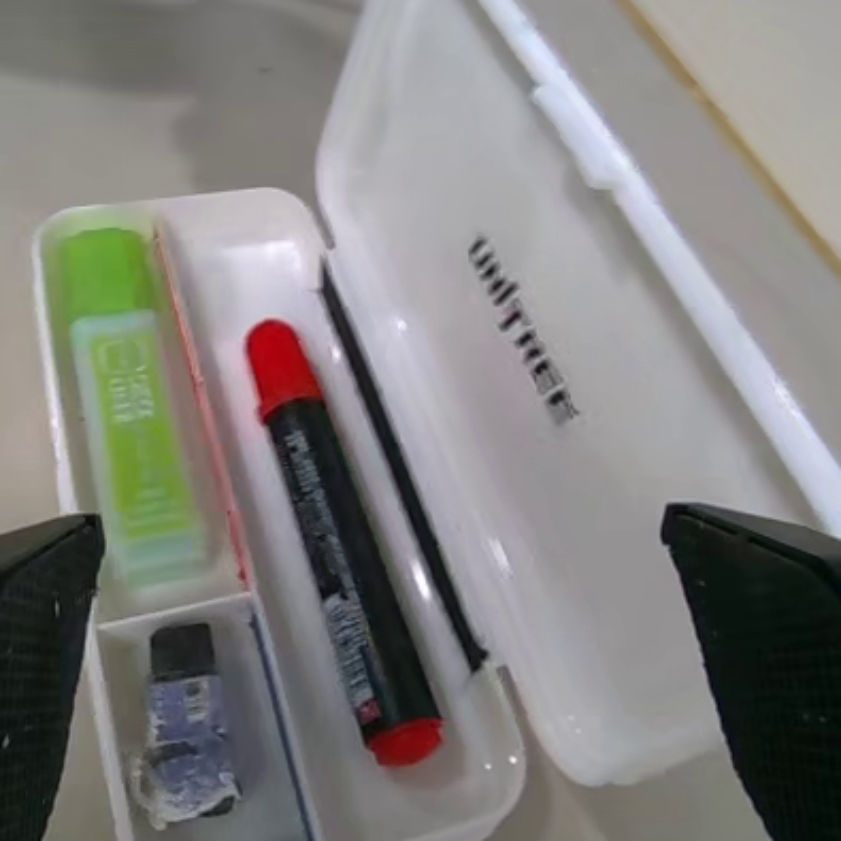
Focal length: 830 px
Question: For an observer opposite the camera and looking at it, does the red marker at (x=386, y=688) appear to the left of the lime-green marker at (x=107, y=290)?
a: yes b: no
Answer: a

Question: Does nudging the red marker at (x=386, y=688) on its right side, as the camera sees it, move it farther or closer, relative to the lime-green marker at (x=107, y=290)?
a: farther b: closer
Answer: b

